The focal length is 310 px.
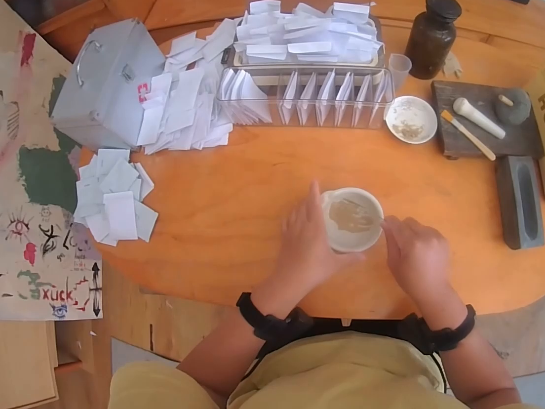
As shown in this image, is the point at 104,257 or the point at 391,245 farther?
the point at 104,257

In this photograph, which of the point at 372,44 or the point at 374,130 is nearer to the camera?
the point at 372,44

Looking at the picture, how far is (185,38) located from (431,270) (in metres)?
0.682

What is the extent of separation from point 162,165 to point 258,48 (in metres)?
0.281

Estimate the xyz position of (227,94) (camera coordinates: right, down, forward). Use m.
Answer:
(-0.078, -0.176, 0.469)

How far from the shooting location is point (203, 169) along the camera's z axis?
54.0 centimetres

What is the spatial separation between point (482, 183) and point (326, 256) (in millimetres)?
318

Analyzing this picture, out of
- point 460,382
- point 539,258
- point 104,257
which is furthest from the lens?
point 104,257

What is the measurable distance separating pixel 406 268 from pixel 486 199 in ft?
0.834

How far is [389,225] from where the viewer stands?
0.364 metres

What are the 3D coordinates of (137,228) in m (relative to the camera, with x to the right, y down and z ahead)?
(-0.255, 0.047, 0.532)

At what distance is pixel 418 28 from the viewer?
16.06 inches

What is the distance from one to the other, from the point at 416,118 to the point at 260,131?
286 mm

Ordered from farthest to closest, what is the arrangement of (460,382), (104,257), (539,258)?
(104,257) → (539,258) → (460,382)

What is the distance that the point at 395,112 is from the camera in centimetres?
49.4

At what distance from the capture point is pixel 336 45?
430 mm

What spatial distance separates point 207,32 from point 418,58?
0.471 meters

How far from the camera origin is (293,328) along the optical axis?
40.1 centimetres

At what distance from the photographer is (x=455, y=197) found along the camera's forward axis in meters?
0.444

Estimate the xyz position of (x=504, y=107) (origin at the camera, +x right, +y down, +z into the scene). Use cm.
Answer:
(39.9, -16.6, 39.6)

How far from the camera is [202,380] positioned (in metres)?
0.330

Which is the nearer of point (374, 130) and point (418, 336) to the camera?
point (418, 336)

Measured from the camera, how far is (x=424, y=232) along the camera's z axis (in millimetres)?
329
